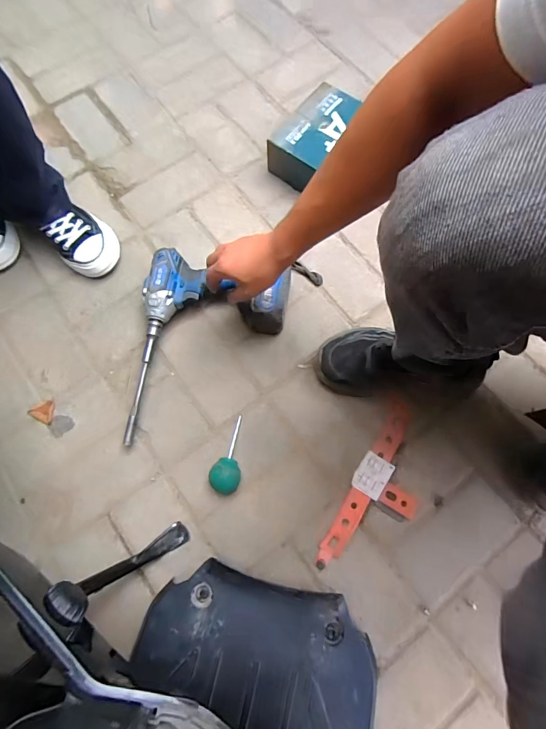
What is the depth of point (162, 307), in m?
0.562
